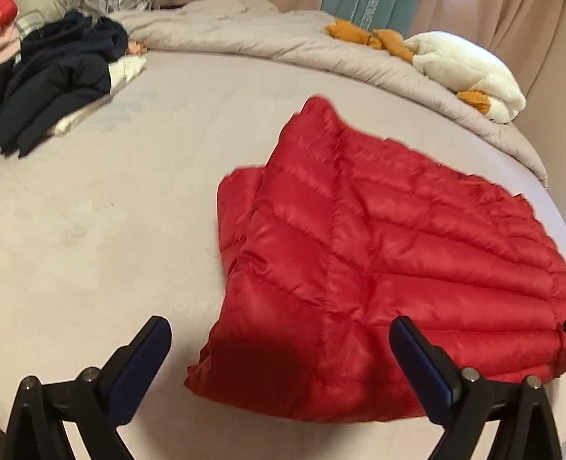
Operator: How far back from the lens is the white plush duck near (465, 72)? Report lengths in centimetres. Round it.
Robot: 56 cm
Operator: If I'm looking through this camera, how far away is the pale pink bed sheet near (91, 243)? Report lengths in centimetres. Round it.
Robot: 20 cm
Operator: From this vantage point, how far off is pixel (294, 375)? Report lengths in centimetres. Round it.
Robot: 11 cm
